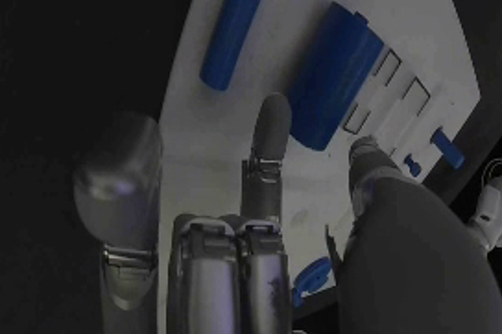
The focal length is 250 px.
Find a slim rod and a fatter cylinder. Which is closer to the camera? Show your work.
Slim rod: pixel (235, 17), depth ~ 8.9 cm
Fatter cylinder: pixel (336, 63), depth ~ 11.3 cm
Depths: 8.9 < 11.3
Answer: slim rod
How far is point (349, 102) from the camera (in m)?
0.126
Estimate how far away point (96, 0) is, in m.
0.071
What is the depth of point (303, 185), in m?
0.199
